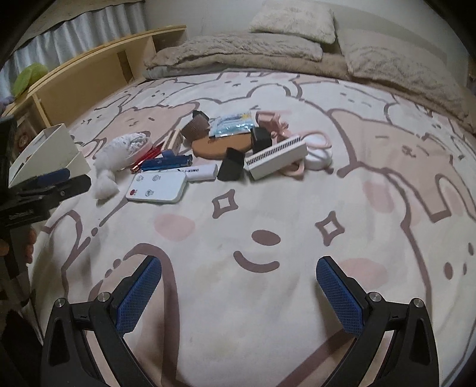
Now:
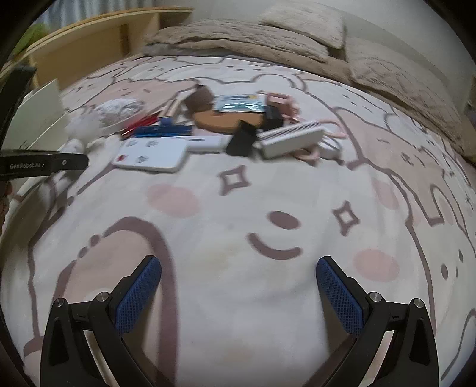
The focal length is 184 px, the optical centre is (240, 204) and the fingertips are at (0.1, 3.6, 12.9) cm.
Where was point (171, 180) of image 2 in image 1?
[173, 209]
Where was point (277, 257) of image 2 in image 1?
[257, 270]
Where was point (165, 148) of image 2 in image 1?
[167, 181]
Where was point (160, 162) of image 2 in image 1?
[164, 195]
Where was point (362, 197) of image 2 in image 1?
[349, 205]
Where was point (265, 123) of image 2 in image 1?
[253, 145]
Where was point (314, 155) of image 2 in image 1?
[300, 170]
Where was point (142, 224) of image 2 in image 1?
[152, 249]
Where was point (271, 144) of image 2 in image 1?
[255, 167]
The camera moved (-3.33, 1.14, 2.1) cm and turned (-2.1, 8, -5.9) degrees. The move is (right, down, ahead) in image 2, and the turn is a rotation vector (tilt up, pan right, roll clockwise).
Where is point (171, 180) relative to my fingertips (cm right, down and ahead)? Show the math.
Same point in image 1: (173, 209)
Lens distortion: small
Corrected for the turn = (173, 209) rotated by (2.1, -8, 5.9) degrees = (142, 194)
Parallax in x = 142 - 171 = -29 px
Pixels from centre = 142 - 240 = -98 px
Depth = (focal length * move right - pixels from centre * move ahead) / parallax = (184 * (-3.33) - (-98) * 2.1) / (-29) = (-612.72 - (-205.8)) / (-29) = -406.92 / (-29) = 14.0 cm
Right of the camera ≈ -5.5 cm
Down from the camera ≈ -2.0 cm
From the fingertips = (right, down, depth) - fingertips = (-5.5, -2.0, 14.0) - (0.1, 3.6, 12.9) = (-5.6, -5.6, 1.1) cm
Would closing now pinch that exact spot? no
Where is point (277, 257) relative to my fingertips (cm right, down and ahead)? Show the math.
Same point in image 1: (257, 270)
Lens distortion: small
Corrected for the turn = (257, 270) rotated by (2.1, -8, 5.9) degrees = (225, 263)
Parallax in x = 225 - 277 = -52 px
Pixels from centre = 225 - 240 = -15 px
Depth = (focal length * move right - pixels from centre * move ahead) / parallax = (184 * (-3.33) - (-15) * 2.1) / (-52) = (-612.72 - (-31.5)) / (-52) = -581.22 / (-52) = 11.2 cm
Right of the camera ≈ 2.4 cm
Down from the camera ≈ 3.3 cm
From the fingertips = (right, down, depth) - fingertips = (2.4, 3.3, 11.2) - (0.1, 3.6, 12.9) = (2.3, -0.3, -1.7) cm
Would closing now pinch that exact spot? maybe
